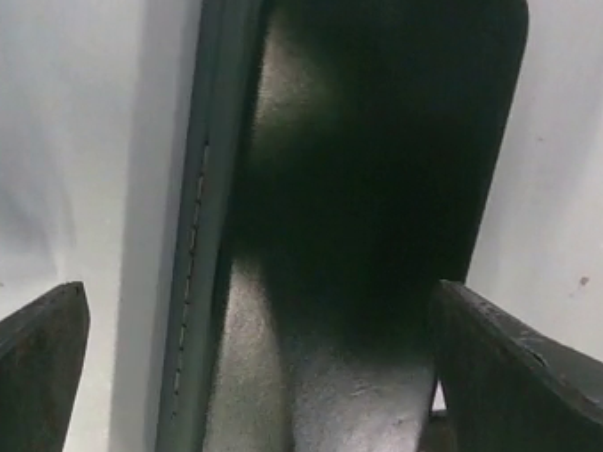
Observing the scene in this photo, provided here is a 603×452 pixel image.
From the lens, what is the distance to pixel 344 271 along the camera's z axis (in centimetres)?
16.1

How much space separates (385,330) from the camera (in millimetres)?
174

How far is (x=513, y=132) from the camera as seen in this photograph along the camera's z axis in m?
0.212

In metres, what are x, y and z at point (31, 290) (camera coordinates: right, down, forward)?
(-0.062, 0.015, 0.155)

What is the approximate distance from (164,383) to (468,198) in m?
0.089

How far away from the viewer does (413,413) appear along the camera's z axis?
0.628ft

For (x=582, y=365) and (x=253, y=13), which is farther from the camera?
(x=253, y=13)

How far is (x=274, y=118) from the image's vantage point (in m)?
0.138

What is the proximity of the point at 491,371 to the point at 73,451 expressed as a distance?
11.4 cm

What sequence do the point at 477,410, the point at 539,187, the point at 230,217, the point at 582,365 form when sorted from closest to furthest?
the point at 582,365 < the point at 477,410 < the point at 230,217 < the point at 539,187

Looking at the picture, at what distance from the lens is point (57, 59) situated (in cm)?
14.0

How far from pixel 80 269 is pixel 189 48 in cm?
5.7

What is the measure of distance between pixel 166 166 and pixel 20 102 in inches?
1.40

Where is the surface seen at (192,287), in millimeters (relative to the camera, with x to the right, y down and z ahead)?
(-25, 14, 156)

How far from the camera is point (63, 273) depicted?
0.157m

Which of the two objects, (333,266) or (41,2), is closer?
(41,2)

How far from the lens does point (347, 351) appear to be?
6.73 inches

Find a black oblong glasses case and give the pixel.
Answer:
(338, 251)
